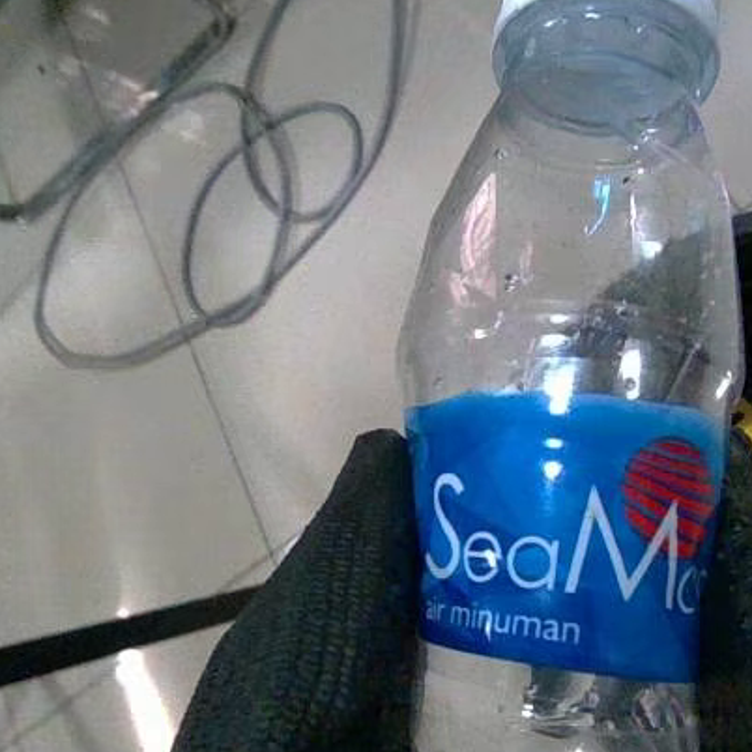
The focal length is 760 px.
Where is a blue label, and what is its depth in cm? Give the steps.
Location: (567, 520)
Opposite edges: (418, 512), (707, 549)
Size in pixels = √((707 - 418)² + (549 - 512)²) = 291 px
Physical size ≈ 2.9 cm
Distance from the camera = focal length × physical size / size in pixels = 760 × 2.9 / 291 = 7.6 cm
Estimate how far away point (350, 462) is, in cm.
8.4
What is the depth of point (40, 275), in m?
1.003
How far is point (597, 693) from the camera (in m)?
0.071
